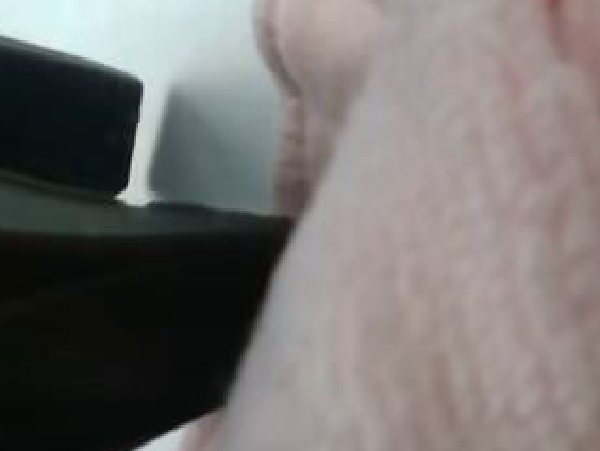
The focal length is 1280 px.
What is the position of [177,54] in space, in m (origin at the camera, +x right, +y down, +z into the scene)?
(-0.020, -0.027, 0.209)

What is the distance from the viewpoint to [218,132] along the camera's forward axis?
20.1 cm

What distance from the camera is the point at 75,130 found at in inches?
7.54

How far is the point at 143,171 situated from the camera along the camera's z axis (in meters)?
0.220

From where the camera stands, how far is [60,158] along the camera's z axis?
19.1 centimetres

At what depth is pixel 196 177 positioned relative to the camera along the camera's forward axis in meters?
0.207

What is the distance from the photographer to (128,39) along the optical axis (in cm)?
22.1

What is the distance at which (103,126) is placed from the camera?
19.4 centimetres

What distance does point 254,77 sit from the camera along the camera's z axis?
19.3 cm

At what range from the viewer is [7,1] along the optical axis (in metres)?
0.255
